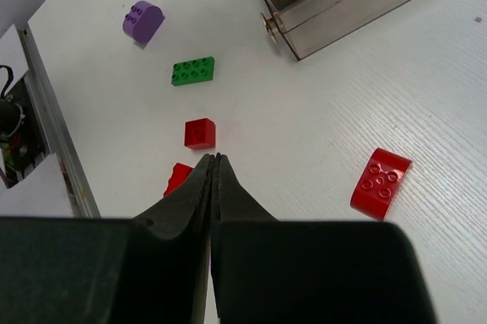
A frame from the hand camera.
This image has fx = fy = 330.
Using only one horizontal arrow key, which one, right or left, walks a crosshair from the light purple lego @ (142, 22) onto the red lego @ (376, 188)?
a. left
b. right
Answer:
b
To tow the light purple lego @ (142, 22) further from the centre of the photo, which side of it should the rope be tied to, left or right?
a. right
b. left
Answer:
b
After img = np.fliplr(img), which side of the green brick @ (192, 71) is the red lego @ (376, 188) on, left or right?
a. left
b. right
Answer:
a
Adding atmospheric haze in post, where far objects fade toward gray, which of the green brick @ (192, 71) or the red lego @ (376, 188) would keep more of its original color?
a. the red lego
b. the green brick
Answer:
a
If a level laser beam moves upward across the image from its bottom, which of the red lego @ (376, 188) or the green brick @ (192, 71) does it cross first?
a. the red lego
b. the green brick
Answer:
a
